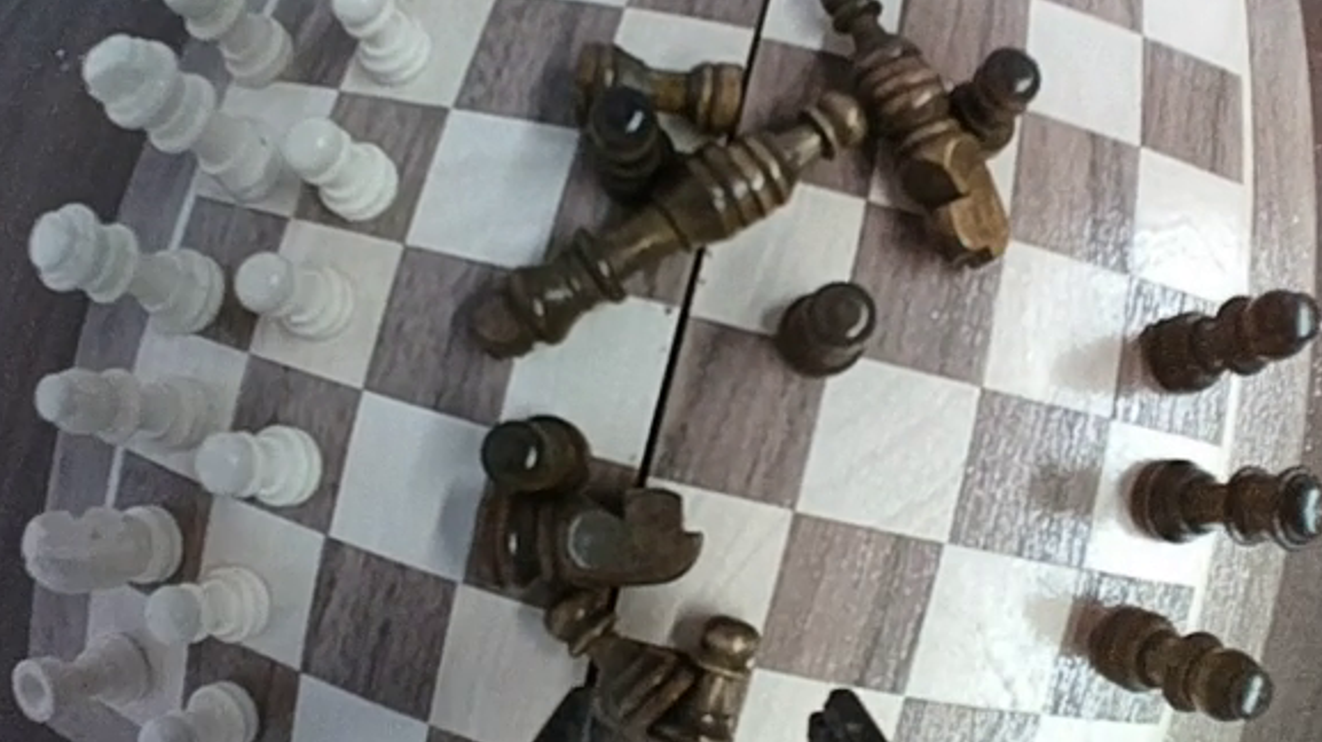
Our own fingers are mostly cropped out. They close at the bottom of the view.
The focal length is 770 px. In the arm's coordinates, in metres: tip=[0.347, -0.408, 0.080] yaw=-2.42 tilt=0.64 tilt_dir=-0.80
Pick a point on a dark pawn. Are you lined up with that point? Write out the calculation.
Dark pawn: pixel (1137, 651)
Going straight down, the gripper lands at: (718, 671)
Gap right in the image ~ 0.080 m
Gap up in the image ~ -0.003 m
Image right, in the arm's axes = (cos(yaw), sin(yaw)) = (cos(-2.42), sin(-2.42)) = (-0.751, -0.661)
Image up, in the arm's axes = (-sin(yaw), cos(yaw)) = (0.661, -0.751)
Move = gap right * image right + gap up * image up = 0.080 * (-0.751, -0.661) + (-0.003) * (0.661, -0.751) = (-0.062, -0.051) m
Goal = tip + move = (0.347, -0.408) + (-0.062, -0.051) = (0.285, -0.459) m
Length of the move = sqrt((-0.062)**2 + (-0.051)**2) = 0.080 m
Lined up (within 0.02 m)? 0.080 >= 0.02, so no
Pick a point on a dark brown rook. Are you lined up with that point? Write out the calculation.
Dark brown rook: pixel (1178, 502)
Going straight down, the gripper lands at: (718, 671)
Gap right in the image ~ 0.087 m
Gap up in the image ~ 0.025 m
Image right, in the arm's axes = (cos(yaw), sin(yaw)) = (cos(-2.42), sin(-2.42)) = (-0.751, -0.661)
Image up, in the arm's axes = (-sin(yaw), cos(yaw)) = (0.661, -0.751)
Move = gap right * image right + gap up * image up = 0.087 * (-0.751, -0.661) + 0.025 * (0.661, -0.751) = (-0.049, -0.076) m
Goal = tip + move = (0.347, -0.408) + (-0.049, -0.076) = (0.298, -0.484) m
Length of the move = sqrt((-0.049)**2 + (-0.076)**2) = 0.090 m
Lined up (within 0.02 m)? 0.090 >= 0.02, so no
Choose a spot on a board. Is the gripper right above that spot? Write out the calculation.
Board: pixel (908, 518)
Going straight down, the gripper lands at: (718, 671)
Gap right in the image ~ 0.035 m
Gap up in the image ~ 0.025 m
Image right, in the arm's axes = (cos(yaw), sin(yaw)) = (cos(-2.42), sin(-2.42)) = (-0.751, -0.661)
Image up, in the arm's axes = (-sin(yaw), cos(yaw)) = (0.661, -0.751)
Move = gap right * image right + gap up * image up = 0.035 * (-0.751, -0.661) + 0.025 * (0.661, -0.751) = (-0.010, -0.042) m
Goal = tip + move = (0.347, -0.408) + (-0.010, -0.042) = (0.337, -0.450) m
Length of the move = sqrt((-0.010)**2 + (-0.042)**2) = 0.043 m
Lined up (within 0.02 m)? 0.043 >= 0.02, so no
